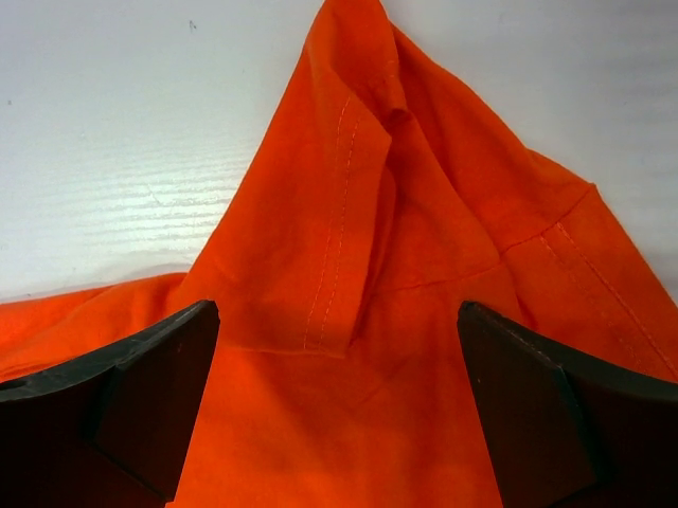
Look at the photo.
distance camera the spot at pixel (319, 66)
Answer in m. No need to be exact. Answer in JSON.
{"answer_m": 0.16}

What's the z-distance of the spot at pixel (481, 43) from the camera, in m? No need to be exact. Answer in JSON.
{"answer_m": 0.17}

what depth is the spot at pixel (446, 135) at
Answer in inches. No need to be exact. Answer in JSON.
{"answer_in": 6}

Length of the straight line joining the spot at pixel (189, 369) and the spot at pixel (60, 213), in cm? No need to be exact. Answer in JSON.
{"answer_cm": 13}

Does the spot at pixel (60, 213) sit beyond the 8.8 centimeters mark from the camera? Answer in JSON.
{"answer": true}

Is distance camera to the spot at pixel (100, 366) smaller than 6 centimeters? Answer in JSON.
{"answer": false}

